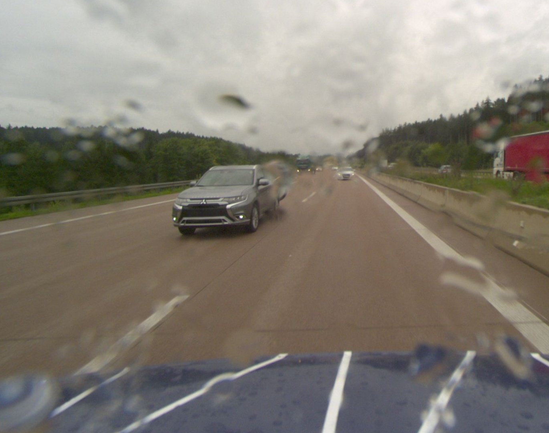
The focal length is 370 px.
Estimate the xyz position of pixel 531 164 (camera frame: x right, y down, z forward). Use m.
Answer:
(19.53, -3.74, 24.23)

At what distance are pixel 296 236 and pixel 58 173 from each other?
75815 millimetres

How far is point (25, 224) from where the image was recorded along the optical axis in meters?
14.9

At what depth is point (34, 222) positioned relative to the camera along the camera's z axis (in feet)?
50.6

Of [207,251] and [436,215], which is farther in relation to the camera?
[436,215]

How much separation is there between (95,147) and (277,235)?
263ft

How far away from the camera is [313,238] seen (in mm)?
8540

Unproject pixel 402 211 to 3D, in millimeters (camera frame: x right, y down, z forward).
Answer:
(4370, -136, 11756)

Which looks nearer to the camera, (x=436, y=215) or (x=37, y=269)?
(x=37, y=269)

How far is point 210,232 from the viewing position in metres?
10.3

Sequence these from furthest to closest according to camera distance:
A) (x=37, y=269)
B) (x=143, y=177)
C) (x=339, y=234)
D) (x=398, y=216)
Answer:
(x=143, y=177)
(x=398, y=216)
(x=339, y=234)
(x=37, y=269)

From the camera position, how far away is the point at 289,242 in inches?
326

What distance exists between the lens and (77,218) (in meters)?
15.8

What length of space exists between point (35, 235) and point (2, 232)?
1654mm

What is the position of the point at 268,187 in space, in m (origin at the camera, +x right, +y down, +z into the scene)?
(-0.05, -0.80, 9.94)

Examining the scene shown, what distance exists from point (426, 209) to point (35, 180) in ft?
254

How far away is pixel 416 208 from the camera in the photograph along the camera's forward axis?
41.3ft

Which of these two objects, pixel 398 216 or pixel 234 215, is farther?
pixel 398 216

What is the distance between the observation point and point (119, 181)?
8312 centimetres

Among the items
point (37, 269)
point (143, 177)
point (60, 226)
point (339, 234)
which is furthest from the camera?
point (143, 177)

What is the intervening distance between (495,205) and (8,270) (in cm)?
923

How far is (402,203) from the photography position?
14266 mm

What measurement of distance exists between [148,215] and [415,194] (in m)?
10.4
